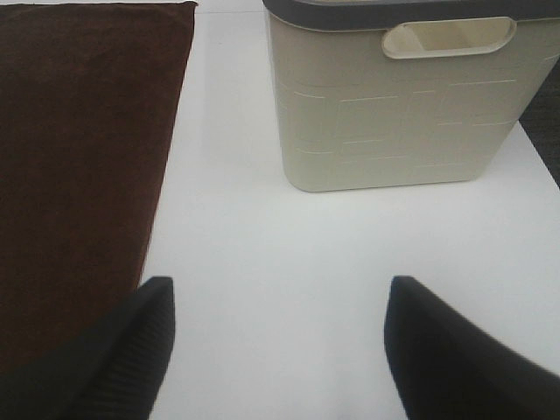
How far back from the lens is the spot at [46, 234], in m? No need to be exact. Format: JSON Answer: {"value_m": 0.41}
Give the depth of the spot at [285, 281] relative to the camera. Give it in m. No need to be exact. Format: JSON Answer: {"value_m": 0.39}
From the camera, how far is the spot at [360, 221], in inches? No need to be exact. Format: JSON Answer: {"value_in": 17}
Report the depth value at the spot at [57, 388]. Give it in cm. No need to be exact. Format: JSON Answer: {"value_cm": 7}
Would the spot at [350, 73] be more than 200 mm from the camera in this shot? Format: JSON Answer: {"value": true}
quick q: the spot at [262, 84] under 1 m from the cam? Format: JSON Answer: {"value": true}
